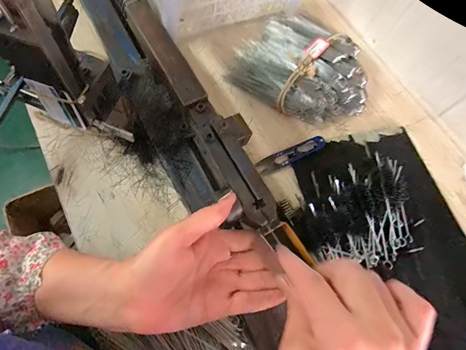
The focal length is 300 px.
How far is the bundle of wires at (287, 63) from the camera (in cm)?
49.7
